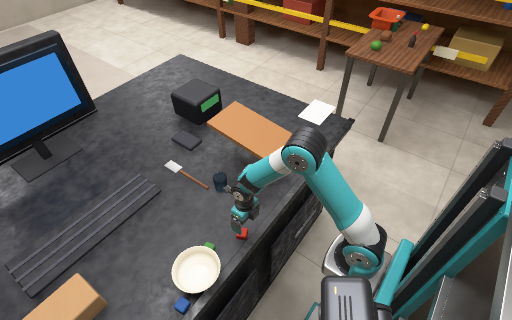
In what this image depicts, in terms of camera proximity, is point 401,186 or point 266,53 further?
point 266,53

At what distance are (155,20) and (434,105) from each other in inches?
178.81

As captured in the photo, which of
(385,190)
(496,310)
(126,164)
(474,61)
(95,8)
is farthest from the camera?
(95,8)

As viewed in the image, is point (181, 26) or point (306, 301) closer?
point (306, 301)

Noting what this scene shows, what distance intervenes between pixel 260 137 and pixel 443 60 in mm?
2741

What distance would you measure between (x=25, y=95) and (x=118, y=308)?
103.2 cm

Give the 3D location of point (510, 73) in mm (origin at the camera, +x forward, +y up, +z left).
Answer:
(2924, 854, -2512)

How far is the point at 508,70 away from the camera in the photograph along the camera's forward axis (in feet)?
9.724

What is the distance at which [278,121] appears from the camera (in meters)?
1.785

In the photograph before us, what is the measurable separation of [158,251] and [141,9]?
5620 millimetres

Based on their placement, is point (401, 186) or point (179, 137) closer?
point (179, 137)

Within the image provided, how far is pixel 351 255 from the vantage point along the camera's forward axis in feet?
2.693

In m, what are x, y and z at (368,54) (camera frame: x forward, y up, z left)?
(2.518, 0.897, -0.956)

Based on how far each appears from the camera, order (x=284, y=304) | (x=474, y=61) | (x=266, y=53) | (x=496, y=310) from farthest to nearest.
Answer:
1. (x=266, y=53)
2. (x=474, y=61)
3. (x=284, y=304)
4. (x=496, y=310)

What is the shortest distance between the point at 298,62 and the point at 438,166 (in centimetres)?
222.5

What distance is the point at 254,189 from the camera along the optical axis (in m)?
0.880

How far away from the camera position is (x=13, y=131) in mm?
1367

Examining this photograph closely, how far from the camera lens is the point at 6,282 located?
113.4 centimetres

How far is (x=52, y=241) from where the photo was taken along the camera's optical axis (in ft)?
4.024

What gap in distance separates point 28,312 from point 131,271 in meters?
0.358

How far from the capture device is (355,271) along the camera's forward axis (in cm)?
84.8

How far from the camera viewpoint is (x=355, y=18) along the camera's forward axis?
3929mm

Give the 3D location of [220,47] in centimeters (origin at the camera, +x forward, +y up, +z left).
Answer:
(439.7, 167.0, 52.7)
